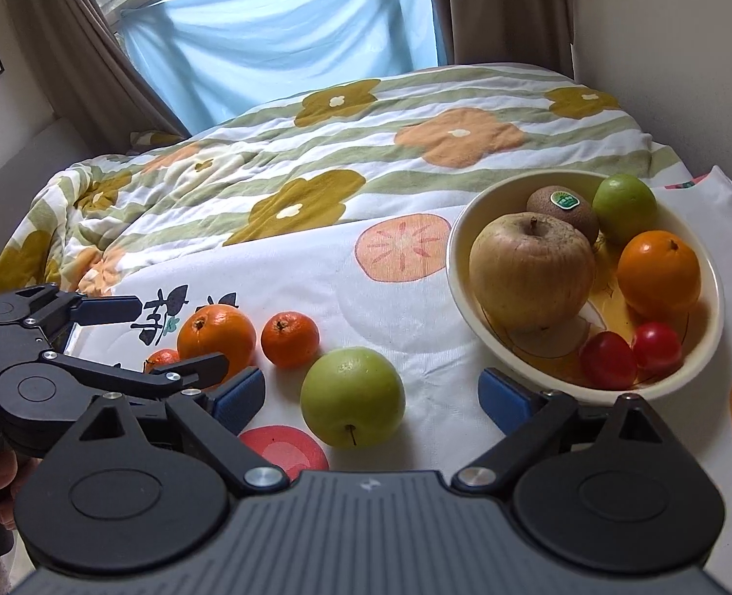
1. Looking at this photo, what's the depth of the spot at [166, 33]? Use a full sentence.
The spot at [166, 33] has a depth from the camera of 42.1 inches.
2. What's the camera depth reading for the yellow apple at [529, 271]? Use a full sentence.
In camera coordinates, the yellow apple at [529, 271] has a depth of 6.6 inches.
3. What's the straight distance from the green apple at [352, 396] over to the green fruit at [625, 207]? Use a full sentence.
From the green apple at [352, 396] to the green fruit at [625, 207] it is 8.7 inches.
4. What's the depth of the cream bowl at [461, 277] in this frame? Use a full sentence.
The cream bowl at [461, 277] sits 8.5 inches from the camera.
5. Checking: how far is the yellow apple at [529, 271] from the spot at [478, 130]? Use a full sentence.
The 3D distance between the yellow apple at [529, 271] and the spot at [478, 130] comes to 27.4 inches.
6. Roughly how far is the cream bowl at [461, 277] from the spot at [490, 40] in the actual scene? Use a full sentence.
The distance separating the cream bowl at [461, 277] and the spot at [490, 40] is roughly 52.6 inches.
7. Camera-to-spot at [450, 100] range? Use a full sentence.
From the viewpoint of this photo, the spot at [450, 100] is 33.7 inches away.
